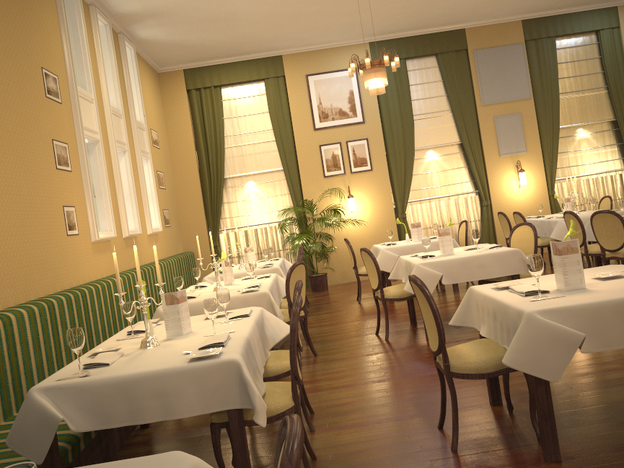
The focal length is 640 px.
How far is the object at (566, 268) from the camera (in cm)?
353.7
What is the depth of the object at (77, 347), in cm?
325.0
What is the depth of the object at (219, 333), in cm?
380.3
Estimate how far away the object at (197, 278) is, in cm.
693.4
